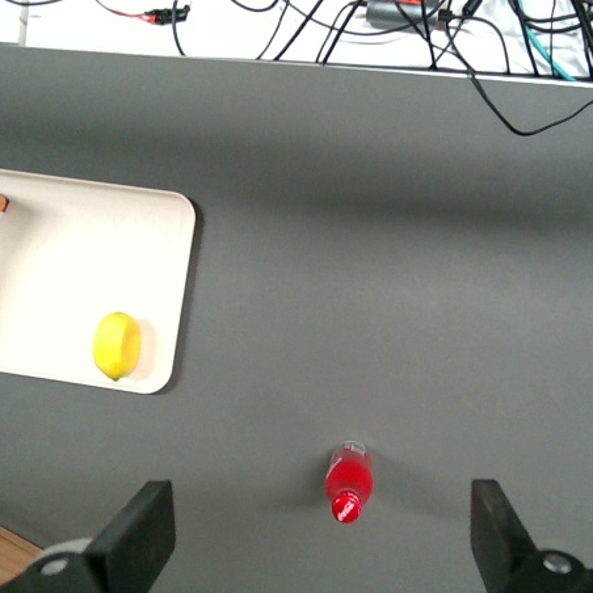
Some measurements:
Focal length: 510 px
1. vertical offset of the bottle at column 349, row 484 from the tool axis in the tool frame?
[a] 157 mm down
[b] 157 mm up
[a]
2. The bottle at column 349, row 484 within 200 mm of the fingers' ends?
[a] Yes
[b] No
[b]
